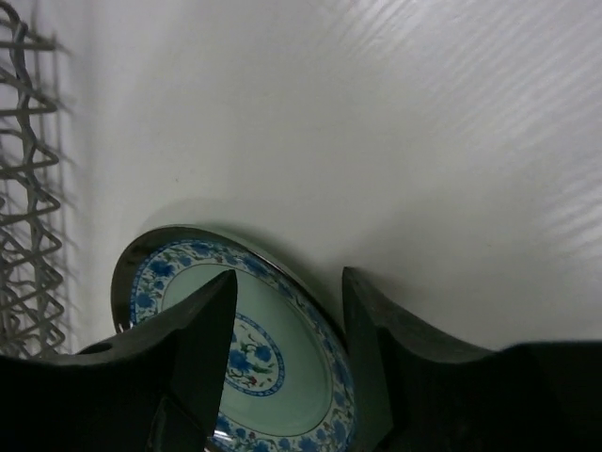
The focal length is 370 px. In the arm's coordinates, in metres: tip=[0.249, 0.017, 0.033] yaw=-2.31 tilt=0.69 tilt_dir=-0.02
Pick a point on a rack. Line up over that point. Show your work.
Rack: pixel (23, 188)
Going straight down, the gripper lands at: (289, 276)
Gap right in the image ≈ -0.188 m
Gap up in the image ≈ 0.014 m
Image right, in the arm's axes = (cos(yaw), sin(yaw)) = (cos(-2.31), sin(-2.31)) = (-0.674, -0.739)
Image up, in the arm's axes = (-sin(yaw), cos(yaw)) = (0.739, -0.674)
Move = gap right × image right + gap up × image up = -0.188 × (-0.674, -0.739) + 0.014 × (0.739, -0.674) = (0.137, 0.129) m
Target = tip + move = (0.249, 0.017) + (0.137, 0.129) = (0.386, 0.146) m
Length of the move = √(0.137² + 0.129²) = 0.188 m
Lined up to begin with (within 0.02 m)? 0.188 ≥ 0.02, so no
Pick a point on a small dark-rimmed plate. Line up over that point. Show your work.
Small dark-rimmed plate: pixel (282, 363)
Going straight down, the gripper lands at: (289, 276)
Gap right in the image ≈ -0.004 m
Gap up in the image ≈ -0.044 m
Image right, in the arm's axes = (cos(yaw), sin(yaw)) = (cos(-2.31), sin(-2.31)) = (-0.674, -0.739)
Image up, in the arm's axes = (-sin(yaw), cos(yaw)) = (0.739, -0.674)
Move = gap right × image right + gap up × image up = -0.004 × (-0.674, -0.739) + (-0.044) × (0.739, -0.674) = (-0.030, 0.033) m
Target = tip + move = (0.249, 0.017) + (-0.030, 0.033) = (0.219, 0.050) m
Length of the move = √((-0.030)² + 0.033²) = 0.045 m
Lined up to begin with (within 0.02 m)? 0.045 ≥ 0.02, so no
